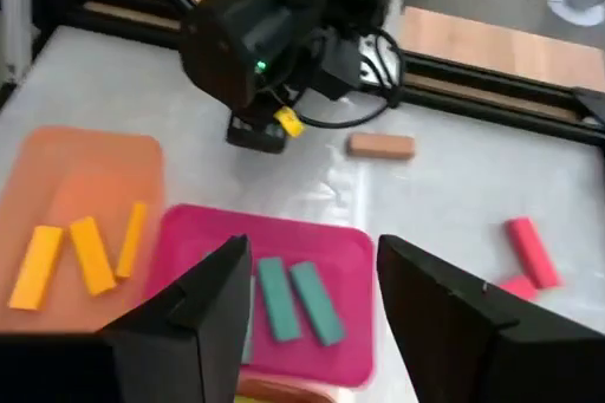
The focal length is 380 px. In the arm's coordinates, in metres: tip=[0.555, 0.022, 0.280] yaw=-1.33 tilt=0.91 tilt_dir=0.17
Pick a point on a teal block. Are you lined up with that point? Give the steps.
Teal block: pixel (308, 284)
Going straight down, the gripper lands at: (259, 368)
Offset right in the picture ~ 0.046 m
Offset up in the picture ~ 0.073 m
Picture right, in the arm's axes = (cos(yaw), sin(yaw)) = (cos(-1.33), sin(-1.33)) = (0.238, -0.971)
Picture up, in the arm's axes = (-sin(yaw), cos(yaw)) = (0.971, 0.238)
Move = offset right * picture right + offset up * picture up = 0.046 * (0.238, -0.971) + 0.073 * (0.971, 0.238) = (0.082, -0.027) m
Goal = tip + move = (0.555, 0.022) + (0.082, -0.027) = (0.637, -0.005) m
Length of the move = sqrt(0.082**2 + (-0.027)**2) = 0.086 m
Lined up (within 0.02 m)? 0.086 >= 0.02, so no
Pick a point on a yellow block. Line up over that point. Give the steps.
Yellow block: pixel (27, 296)
Going straight down, the gripper lands at: (259, 368)
Offset right in the picture ~ -0.208 m
Offset up in the picture ~ 0.055 m
Picture right, in the arm's axes = (cos(yaw), sin(yaw)) = (cos(-1.33), sin(-1.33)) = (0.238, -0.971)
Picture up, in the arm's axes = (-sin(yaw), cos(yaw)) = (0.971, 0.238)
Move = offset right * picture right + offset up * picture up = -0.208 * (0.238, -0.971) + 0.055 * (0.971, 0.238) = (0.004, 0.215) m
Goal = tip + move = (0.555, 0.022) + (0.004, 0.215) = (0.559, 0.237) m
Length of the move = sqrt(0.004**2 + 0.215**2) = 0.215 m
Already lined up (within 0.02 m)? 0.215 >= 0.02, so no
